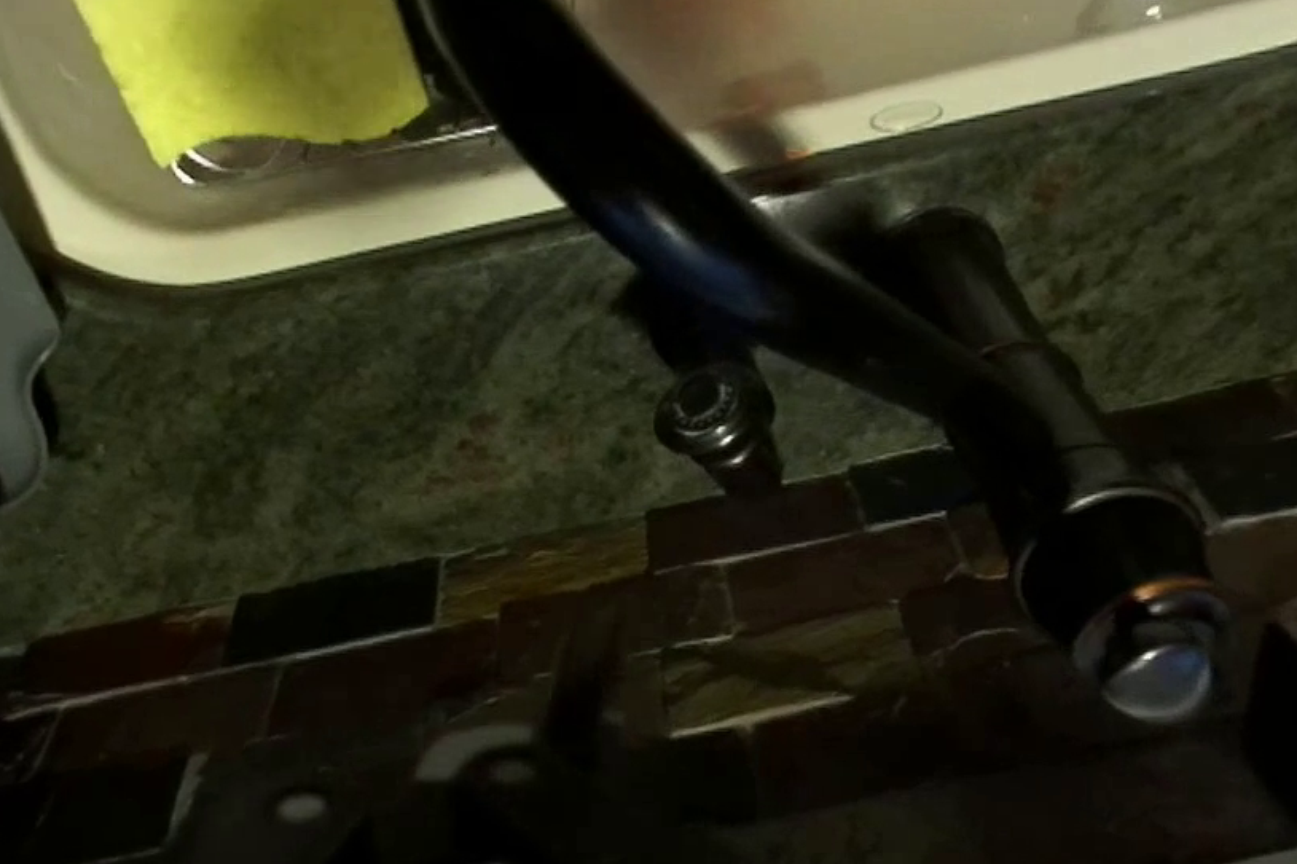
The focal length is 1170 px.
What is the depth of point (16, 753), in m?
0.499
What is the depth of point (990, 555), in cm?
48.8
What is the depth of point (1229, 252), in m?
0.507
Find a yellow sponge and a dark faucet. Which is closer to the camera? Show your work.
Yellow sponge: pixel (254, 50), depth ≈ 46.0 cm
Dark faucet: pixel (940, 345), depth ≈ 29.2 cm
Comparison: 29.2 < 46.0
Closer: dark faucet
